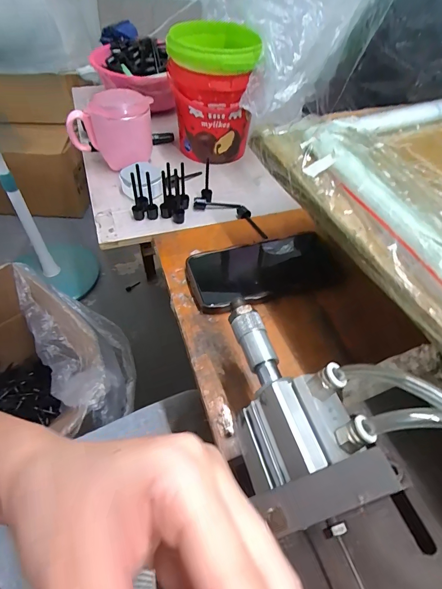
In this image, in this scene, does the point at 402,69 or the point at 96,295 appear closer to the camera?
the point at 402,69

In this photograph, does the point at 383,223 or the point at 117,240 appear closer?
the point at 383,223

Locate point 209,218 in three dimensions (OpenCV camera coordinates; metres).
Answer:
(-0.015, -0.101, 0.458)

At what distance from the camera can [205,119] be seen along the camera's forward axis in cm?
47.9

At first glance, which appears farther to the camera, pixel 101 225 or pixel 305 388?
pixel 101 225

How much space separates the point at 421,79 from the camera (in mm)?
363

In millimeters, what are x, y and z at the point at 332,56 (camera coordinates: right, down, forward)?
(147, -314, 453)

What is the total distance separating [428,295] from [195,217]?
1.059 feet

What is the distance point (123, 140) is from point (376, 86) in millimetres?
330

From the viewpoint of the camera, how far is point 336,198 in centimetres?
25.9

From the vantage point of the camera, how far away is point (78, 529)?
10.8 centimetres

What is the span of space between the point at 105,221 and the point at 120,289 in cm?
88.5

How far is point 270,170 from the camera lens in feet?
1.03

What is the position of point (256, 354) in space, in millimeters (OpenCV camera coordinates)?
(25, 42, 244)

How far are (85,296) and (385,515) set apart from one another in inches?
48.25

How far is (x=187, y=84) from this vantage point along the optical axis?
448 mm

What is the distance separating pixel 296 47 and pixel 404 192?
29.6 centimetres

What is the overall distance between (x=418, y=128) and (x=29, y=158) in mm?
1349

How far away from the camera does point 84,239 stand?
1.52 metres

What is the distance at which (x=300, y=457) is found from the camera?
17.9 cm

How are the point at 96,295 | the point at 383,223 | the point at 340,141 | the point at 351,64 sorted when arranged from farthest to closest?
the point at 96,295 > the point at 351,64 > the point at 340,141 > the point at 383,223

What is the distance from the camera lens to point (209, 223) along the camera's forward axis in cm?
45.5

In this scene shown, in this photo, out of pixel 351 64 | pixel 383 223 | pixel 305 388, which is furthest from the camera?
pixel 351 64
